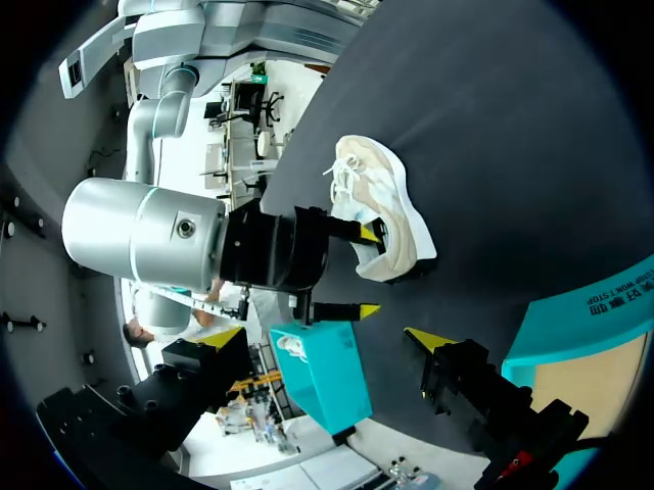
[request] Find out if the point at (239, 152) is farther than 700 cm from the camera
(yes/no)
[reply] No
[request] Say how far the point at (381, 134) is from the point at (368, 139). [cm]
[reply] About 3.5 cm
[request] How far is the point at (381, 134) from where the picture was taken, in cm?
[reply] About 35.8 cm
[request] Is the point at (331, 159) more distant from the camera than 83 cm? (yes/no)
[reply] No
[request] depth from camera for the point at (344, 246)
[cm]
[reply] About 51.7 cm
